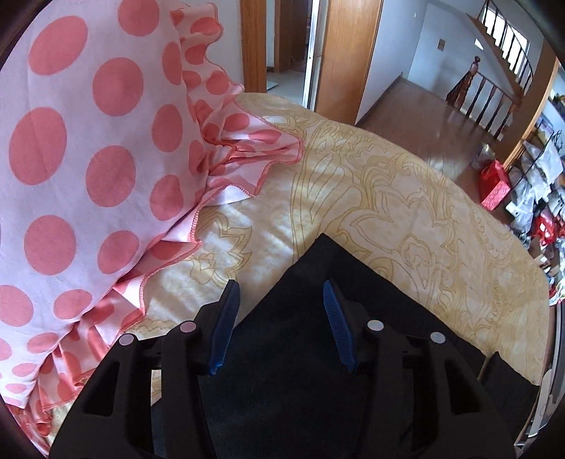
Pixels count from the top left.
What's the distance between the spot @ x=314, y=257 and the yellow patterned sheet @ x=406, y=197 in m? Just the number. 0.11
Does the spot at pixel x=393, y=258 sit beyond the 0.2m mark from the camera? (Y/N) N
depth of the spot at pixel x=457, y=214 relative to the spot @ x=314, y=257, how much more
[m] Just the number. 0.03
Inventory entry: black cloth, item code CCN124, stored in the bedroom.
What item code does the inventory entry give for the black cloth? The item code for the black cloth is CCN124.
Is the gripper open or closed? The gripper is open, with a gap between its two fingers.
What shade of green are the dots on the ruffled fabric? They're not green; they're coral pink.
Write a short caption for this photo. Robot gripper over dark cloth on a bed
